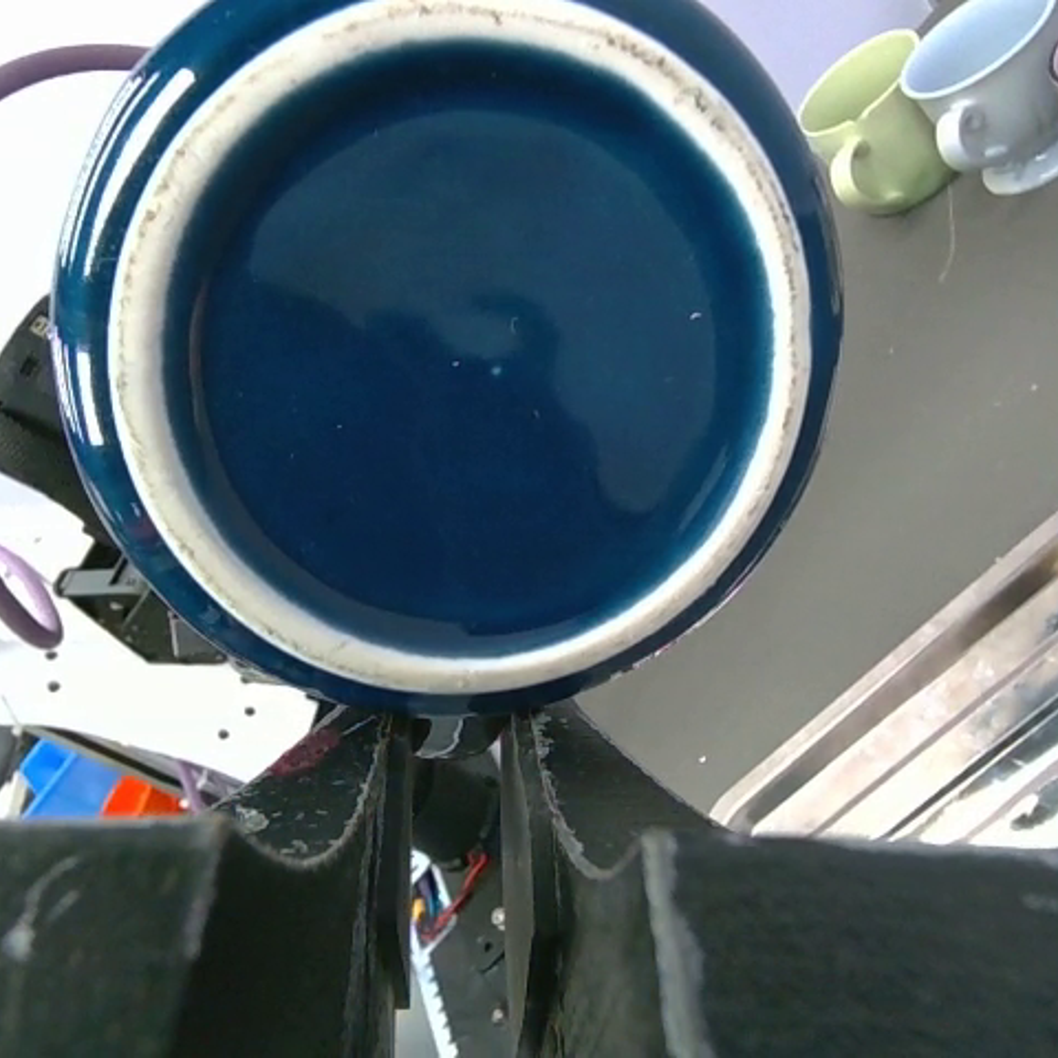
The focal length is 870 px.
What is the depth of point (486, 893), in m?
0.547
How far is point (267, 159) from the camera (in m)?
0.087
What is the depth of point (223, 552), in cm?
9.5
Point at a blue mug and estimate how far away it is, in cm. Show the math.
Location: (444, 307)
Edge pixels: (58, 358), (836, 358)
Size in pixels = 836 - 58 = 778 px
True size: about 8.5 cm
Distance from the camera = focal length * true size / size in pixels = 870 * 8.5 / 778 = 9.5 cm
